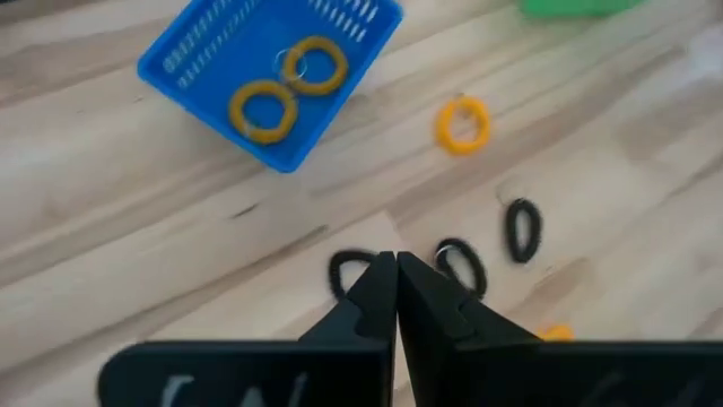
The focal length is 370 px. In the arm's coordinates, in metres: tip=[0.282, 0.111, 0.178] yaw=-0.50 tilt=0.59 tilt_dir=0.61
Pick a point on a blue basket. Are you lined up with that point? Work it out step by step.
Blue basket: at (219, 46)
Going straight down, the gripper lands at: (311, 270)
Offset right in the picture ≈ -0.075 m
Offset up in the picture ≈ 0.166 m
Picture right, in the arm's axes = (cos(yaw), sin(yaw)) = (cos(-0.50), sin(-0.50)) = (0.878, -0.479)
Picture up, in the arm's axes = (-sin(yaw), cos(yaw)) = (0.479, 0.878)
Move = offset right * picture right + offset up * picture up = -0.075 * (0.878, -0.479) + 0.166 * (0.479, 0.878) = (0.014, 0.182) m
Target = tip + move = (0.282, 0.111) + (0.014, 0.182) = (0.296, 0.293) m
Distance to move = sqrt(0.014^2 + 0.182^2) = 0.183 m
Lined up (within 0.02 m)? 0.183 >= 0.02, so no
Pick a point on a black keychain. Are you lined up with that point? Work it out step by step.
Black keychain: at (523, 252)
Going straight down, the gripper lands at: (311, 270)
Offset right in the picture ≈ 0.196 m
Offset up in the picture ≈ 0.015 m
Picture right, in the arm's axes = (cos(yaw), sin(yaw)) = (cos(-0.50), sin(-0.50)) = (0.878, -0.479)
Picture up, in the arm's axes = (-sin(yaw), cos(yaw)) = (0.479, 0.878)
Move = offset right * picture right + offset up * picture up = 0.196 * (0.878, -0.479) + 0.015 * (0.479, 0.878) = (0.179, -0.081) m
Target = tip + move = (0.282, 0.111) + (0.179, -0.081) = (0.461, 0.030) m
Distance to move = sqrt(0.179^2 + (-0.081)^2) = 0.196 m
Lined up (within 0.02 m)? 0.196 >= 0.02, so no
